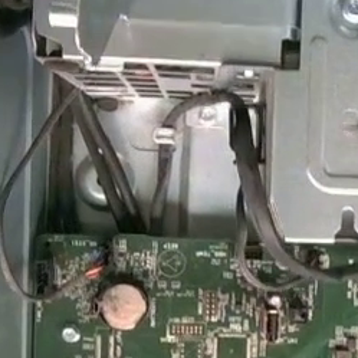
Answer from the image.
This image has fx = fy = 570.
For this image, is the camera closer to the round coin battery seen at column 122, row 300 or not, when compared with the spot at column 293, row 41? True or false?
False
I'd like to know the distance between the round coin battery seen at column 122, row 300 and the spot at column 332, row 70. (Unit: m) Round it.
About 0.14 m
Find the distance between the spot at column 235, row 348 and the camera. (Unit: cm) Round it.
About 26 cm
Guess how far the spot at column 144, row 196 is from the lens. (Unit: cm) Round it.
About 28 cm
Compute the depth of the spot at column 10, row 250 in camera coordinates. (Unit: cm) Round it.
About 24 cm
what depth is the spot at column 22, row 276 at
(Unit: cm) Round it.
About 25 cm
